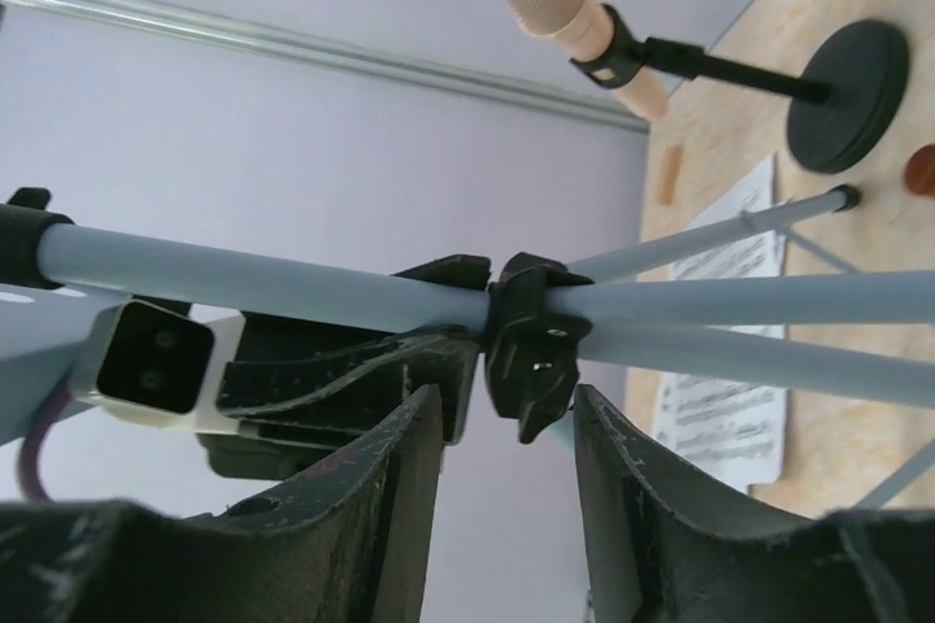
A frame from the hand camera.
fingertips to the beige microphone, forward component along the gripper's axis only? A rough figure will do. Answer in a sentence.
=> The gripper's remaining advance to be level with the beige microphone is 261 millimetres.
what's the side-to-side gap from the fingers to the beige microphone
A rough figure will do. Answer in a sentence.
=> Lining my fingers up with the beige microphone takes a sideways move of 19 millimetres right.
